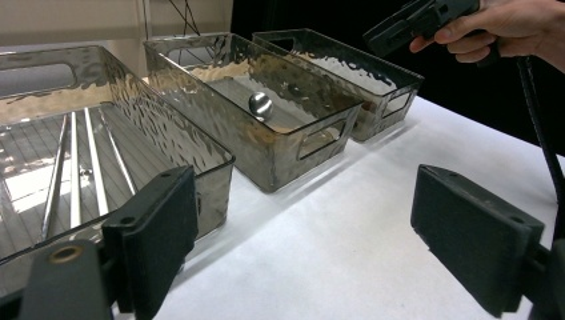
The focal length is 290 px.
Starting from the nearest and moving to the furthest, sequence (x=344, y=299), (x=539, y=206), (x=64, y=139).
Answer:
1. (x=344, y=299)
2. (x=64, y=139)
3. (x=539, y=206)

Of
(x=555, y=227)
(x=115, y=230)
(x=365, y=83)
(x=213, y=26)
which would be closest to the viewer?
(x=115, y=230)

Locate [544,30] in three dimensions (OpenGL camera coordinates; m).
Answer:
(0.274, 0.136, -0.301)

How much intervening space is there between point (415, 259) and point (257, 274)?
0.490ft

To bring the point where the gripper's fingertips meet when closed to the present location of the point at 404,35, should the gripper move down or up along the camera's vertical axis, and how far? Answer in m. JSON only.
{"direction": "up", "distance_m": 0.145}

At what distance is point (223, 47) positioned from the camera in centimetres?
47.5

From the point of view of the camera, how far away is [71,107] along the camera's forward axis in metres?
0.35

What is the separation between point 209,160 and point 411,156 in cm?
29.6

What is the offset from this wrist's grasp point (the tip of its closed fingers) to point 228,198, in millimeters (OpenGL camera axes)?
(-55, -24, -130)

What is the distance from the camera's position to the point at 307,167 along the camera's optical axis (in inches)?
13.11

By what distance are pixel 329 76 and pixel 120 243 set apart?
0.39m

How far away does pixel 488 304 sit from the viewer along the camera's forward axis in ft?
0.24

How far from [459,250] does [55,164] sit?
1.110ft

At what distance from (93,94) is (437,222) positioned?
412 mm

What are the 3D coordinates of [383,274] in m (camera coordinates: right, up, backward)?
(0.088, -0.100, -0.252)

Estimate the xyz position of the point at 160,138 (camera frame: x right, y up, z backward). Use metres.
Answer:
(-0.131, 0.024, -0.311)

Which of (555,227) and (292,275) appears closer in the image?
(292,275)

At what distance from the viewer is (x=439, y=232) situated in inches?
3.39

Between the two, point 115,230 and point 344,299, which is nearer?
point 115,230

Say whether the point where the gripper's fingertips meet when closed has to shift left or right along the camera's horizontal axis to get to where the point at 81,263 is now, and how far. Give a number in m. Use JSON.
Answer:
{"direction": "left", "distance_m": 0.047}

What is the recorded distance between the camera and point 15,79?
34.2 cm

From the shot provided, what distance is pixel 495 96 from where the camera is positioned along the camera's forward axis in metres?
0.76

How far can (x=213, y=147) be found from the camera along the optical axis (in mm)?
240

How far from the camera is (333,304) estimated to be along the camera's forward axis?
22.2 cm

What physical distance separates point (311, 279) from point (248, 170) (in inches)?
5.07

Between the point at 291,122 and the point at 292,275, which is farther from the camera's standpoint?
the point at 291,122

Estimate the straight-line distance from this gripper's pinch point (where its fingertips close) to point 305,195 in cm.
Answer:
20.3
